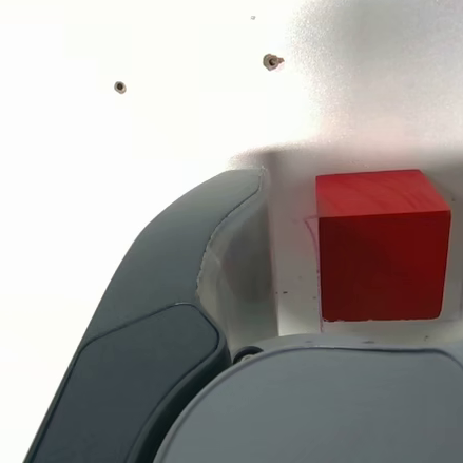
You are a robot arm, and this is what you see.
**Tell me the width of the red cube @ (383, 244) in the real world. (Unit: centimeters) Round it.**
Around 4 centimeters, I'd say.

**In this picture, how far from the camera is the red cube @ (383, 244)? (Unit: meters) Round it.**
The camera is 0.13 meters from the red cube @ (383, 244).

